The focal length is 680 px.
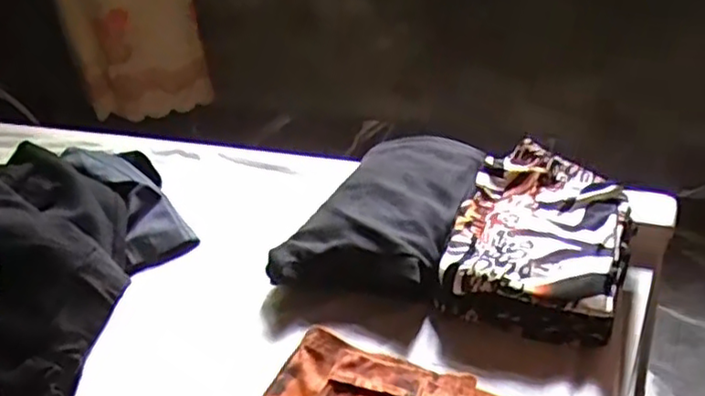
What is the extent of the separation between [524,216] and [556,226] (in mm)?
34

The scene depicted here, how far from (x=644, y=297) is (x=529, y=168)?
20.1cm

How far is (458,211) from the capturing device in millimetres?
701

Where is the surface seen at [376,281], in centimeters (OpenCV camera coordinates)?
(2.4, 8.3, 66.7)

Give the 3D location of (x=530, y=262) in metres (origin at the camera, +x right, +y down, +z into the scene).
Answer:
(0.162, 0.059, 0.616)

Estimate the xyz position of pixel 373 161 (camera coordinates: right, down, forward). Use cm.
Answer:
(2.6, -4.5, 83.3)

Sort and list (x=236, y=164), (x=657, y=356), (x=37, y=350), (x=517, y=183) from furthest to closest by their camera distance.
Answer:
(x=657, y=356) → (x=236, y=164) → (x=517, y=183) → (x=37, y=350)

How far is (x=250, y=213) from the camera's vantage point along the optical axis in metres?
1.042

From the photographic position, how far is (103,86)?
229.6 cm

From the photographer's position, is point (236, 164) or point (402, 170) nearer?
point (402, 170)

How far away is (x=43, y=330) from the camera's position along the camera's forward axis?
1.843ft

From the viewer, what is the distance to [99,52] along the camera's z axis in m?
2.173

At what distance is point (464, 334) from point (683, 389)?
2.931ft

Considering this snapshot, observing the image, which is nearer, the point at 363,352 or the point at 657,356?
the point at 363,352

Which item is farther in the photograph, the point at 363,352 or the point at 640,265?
the point at 640,265

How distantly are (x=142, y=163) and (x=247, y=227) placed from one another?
0.203 metres

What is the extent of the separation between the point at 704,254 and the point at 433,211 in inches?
58.10

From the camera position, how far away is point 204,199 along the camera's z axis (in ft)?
3.473

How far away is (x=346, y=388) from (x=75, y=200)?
40.3cm

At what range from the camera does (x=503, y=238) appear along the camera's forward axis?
65.2cm

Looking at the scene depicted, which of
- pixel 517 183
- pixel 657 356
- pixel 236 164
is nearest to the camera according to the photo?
pixel 517 183

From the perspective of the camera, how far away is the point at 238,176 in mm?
1025

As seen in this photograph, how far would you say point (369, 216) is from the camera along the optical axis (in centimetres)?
69.6
